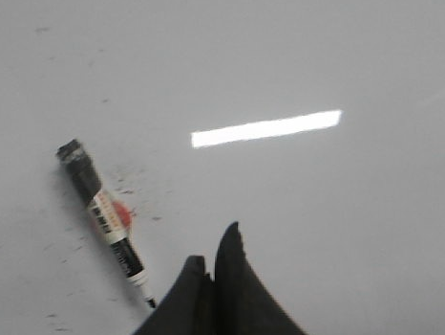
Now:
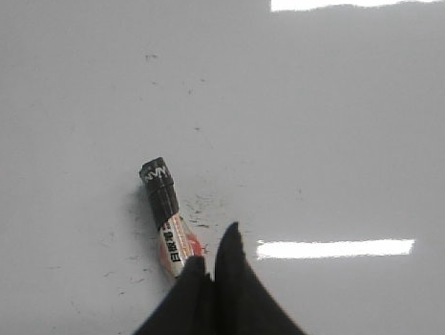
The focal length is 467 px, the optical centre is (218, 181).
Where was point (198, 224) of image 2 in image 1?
[122, 191]
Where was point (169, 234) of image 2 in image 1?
[97, 210]
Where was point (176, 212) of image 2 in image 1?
[99, 188]
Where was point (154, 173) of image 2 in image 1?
[72, 157]
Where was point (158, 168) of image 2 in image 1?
[74, 151]
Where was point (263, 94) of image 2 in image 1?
[163, 57]
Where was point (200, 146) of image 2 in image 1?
[111, 117]
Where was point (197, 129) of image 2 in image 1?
[105, 101]
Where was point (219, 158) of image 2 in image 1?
[131, 126]
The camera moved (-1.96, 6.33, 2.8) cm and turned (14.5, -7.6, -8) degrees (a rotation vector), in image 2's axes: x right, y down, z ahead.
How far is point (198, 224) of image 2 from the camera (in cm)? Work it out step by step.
Same point in image 1: (122, 191)
Lens distortion: small
With the camera's turn undone = (122, 191) rotated by (-14.5, 7.6, 8) degrees = (174, 301)
Shift in y = 301 - 224 = 77 px
Pixels from centre = 301 - 181 = 120 px
Depth = (focal length * move down - pixels from centre * move ahead) / shift = (467 * 6.33 - 120 * 2.8) / 77 = (2956.11 - 336) / 77 = 2620.11 / 77 = 34.0 cm
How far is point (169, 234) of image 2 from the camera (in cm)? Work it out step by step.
Same point in image 1: (97, 210)
Lens distortion: small
With the camera's turn undone = (97, 210) rotated by (-14.5, 7.6, 8) degrees = (146, 317)
Shift in y = 317 - 234 = 83 px
Pixels from centre = 317 - 181 = 136 px
Depth = (focal length * move down - pixels from centre * move ahead) / shift = (467 * 6.33 - 136 * 2.8) / 83 = (2956.11 - 380.8) / 83 = 2575.31 / 83 = 31.0 cm
